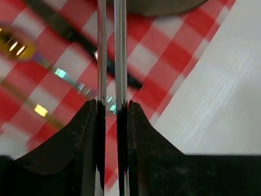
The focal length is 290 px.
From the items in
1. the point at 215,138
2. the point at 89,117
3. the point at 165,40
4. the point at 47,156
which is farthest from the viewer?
the point at 215,138

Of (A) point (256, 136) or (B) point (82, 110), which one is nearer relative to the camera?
(B) point (82, 110)

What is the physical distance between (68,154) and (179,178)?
0.180 feet

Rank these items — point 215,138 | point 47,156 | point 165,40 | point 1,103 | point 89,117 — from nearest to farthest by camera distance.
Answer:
point 47,156, point 89,117, point 1,103, point 165,40, point 215,138

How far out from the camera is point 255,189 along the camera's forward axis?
33mm

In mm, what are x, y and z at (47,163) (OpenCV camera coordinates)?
(-21, 16, 74)

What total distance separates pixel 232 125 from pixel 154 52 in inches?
5.69

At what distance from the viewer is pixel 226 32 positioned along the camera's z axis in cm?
38.0

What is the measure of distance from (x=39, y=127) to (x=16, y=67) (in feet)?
0.236

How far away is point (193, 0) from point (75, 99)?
187 mm

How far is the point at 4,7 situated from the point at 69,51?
0.086 meters

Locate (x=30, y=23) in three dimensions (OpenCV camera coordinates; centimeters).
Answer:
(-11.3, -8.3, 31.5)

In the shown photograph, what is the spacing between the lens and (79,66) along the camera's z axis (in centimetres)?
33.1

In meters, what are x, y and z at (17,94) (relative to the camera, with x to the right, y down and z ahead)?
(-0.125, -0.003, 0.314)

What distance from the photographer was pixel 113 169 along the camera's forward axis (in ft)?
1.116

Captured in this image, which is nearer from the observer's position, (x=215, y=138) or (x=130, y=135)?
(x=130, y=135)

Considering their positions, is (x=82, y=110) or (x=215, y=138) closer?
(x=82, y=110)

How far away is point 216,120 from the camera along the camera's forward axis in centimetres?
37.8

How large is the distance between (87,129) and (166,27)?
0.274 m

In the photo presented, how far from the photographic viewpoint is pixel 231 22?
0.381m

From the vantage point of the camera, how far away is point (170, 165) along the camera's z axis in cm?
3.4

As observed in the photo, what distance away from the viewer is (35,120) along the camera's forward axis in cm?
32.0

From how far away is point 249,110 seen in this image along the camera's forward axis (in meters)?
0.392
